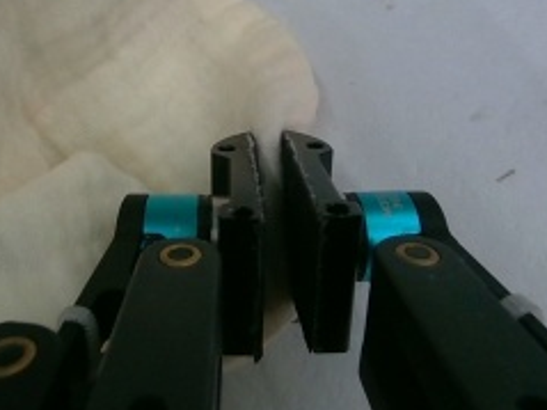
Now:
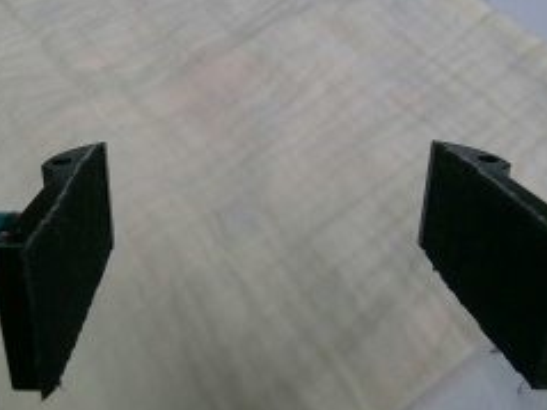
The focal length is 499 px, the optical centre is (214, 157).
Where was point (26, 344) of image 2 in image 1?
on the gripper
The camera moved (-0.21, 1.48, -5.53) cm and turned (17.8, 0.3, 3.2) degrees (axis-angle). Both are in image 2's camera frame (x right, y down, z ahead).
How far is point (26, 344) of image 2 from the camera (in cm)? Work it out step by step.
Same point in image 1: it moves with the camera, so can't triangulate
Depth by eye ≈ 6.9 cm
